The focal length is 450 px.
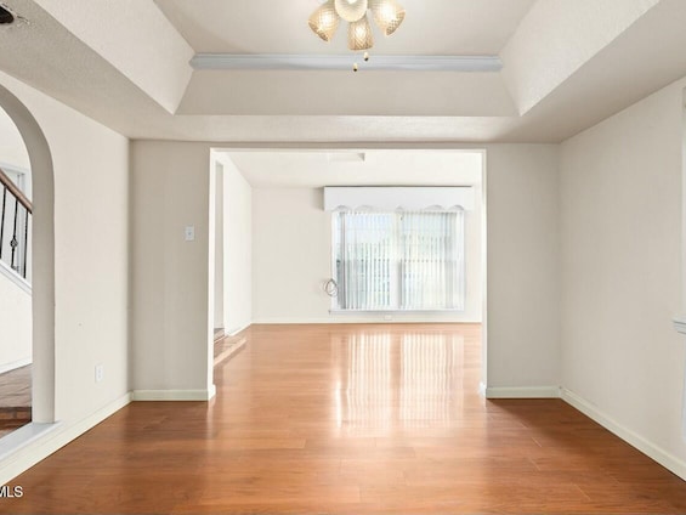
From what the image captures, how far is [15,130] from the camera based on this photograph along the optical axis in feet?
17.1

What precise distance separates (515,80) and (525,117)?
11.1 inches

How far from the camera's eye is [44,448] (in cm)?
260

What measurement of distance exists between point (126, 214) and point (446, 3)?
2833 millimetres

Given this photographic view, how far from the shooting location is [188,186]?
376cm

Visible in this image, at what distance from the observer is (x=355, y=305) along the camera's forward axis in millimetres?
8008

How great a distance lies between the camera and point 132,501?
2.16 meters

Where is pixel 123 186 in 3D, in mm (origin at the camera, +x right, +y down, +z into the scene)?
(-1794, -580, 3597)

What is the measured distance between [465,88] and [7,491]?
3616mm

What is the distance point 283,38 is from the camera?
2819 millimetres

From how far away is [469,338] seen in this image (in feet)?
21.6

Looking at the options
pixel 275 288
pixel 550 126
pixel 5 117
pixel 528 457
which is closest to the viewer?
pixel 528 457

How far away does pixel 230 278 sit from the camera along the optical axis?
20.8 ft

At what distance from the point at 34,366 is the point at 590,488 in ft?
10.6

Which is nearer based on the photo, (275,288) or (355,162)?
(355,162)

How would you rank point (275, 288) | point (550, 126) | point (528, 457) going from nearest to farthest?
point (528, 457)
point (550, 126)
point (275, 288)

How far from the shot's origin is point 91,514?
6.73 ft

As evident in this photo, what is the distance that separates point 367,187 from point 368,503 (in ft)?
20.4

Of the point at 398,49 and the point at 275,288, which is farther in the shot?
the point at 275,288

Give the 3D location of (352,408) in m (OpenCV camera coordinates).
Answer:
(0.07, 1.19, 3.53)

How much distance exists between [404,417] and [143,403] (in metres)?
2.12

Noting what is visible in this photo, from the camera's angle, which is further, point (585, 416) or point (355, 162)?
point (355, 162)

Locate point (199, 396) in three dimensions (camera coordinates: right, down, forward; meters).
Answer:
(-1.21, 1.17, 3.73)
